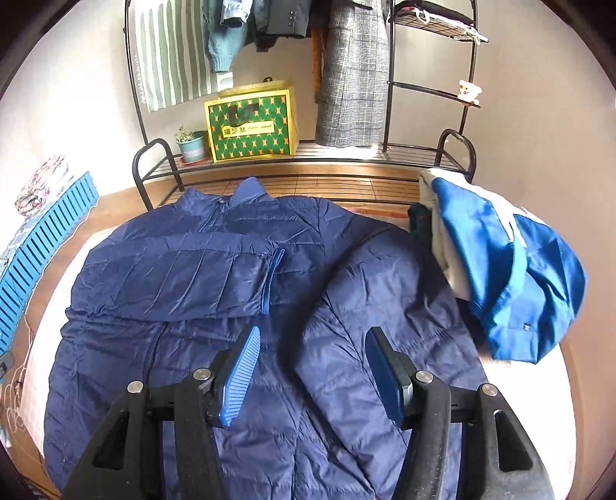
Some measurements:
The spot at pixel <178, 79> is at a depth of 23 in.
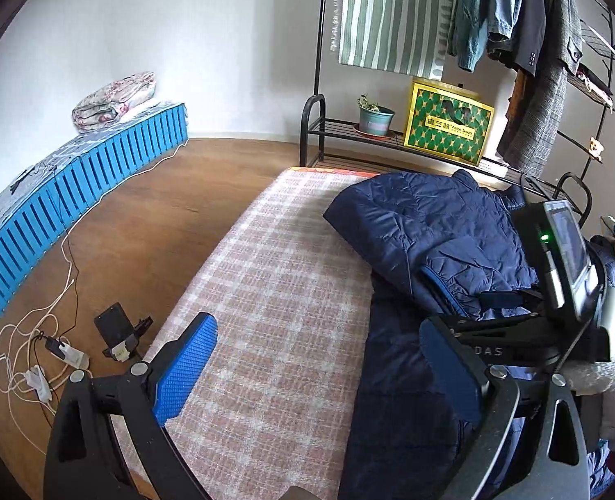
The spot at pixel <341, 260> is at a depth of 13 in.
